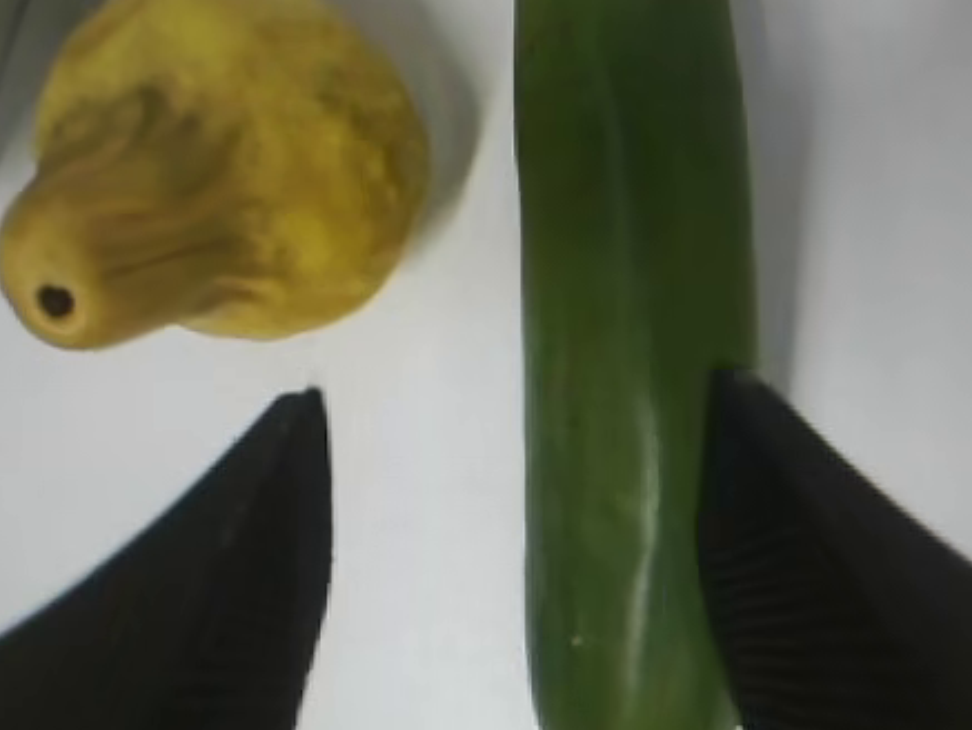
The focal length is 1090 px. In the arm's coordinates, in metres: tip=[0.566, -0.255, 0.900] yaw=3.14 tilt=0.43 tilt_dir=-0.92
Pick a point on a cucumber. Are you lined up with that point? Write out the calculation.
Cucumber: pixel (630, 308)
Where the gripper would land: (611, 341)
Error right in the picture: about 0.003 m
Error up in the picture: about 0.005 m
Picture right, in the arm's axes = (cos(yaw), sin(yaw)) = (cos(3.14), sin(3.14)) = (-1.000, 0.002)
Picture up, in the arm's axes = (-sin(yaw), cos(yaw)) = (-0.002, -1.000)
Move = error right * picture right + error up * picture up = 0.003 * (-1.000, 0.002) + 0.005 * (-0.002, -1.000) = (-0.003, -0.005) m
Goal = tip + move = (0.566, -0.255) + (-0.003, -0.005) = (0.563, -0.260) m
Distance to move = sqrt((-0.003)^2 + (-0.005)^2) = 0.006 m
Lined up (within 0.02 m)? 0.006 < 0.02, so yes
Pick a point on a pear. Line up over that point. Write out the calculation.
Pear: pixel (221, 161)
Where the gripper would land: (611, 341)
Error right in the picture: about -0.061 m
Error up in the picture: about 0.030 m
Picture right, in the arm's axes = (cos(yaw), sin(yaw)) = (cos(3.14), sin(3.14)) = (-1.000, 0.002)
Picture up, in the arm's axes = (-sin(yaw), cos(yaw)) = (-0.002, -1.000)
Move = error right * picture right + error up * picture up = -0.061 * (-1.000, 0.002) + 0.030 * (-0.002, -1.000) = (0.061, -0.030) m
Goal = tip + move = (0.566, -0.255) + (0.061, -0.030) = (0.627, -0.285) m
Distance to move = sqrt(0.061^2 + (-0.030)^2) = 0.068 m
Already lined up (within 0.02 m)? 0.068 >= 0.02, so no
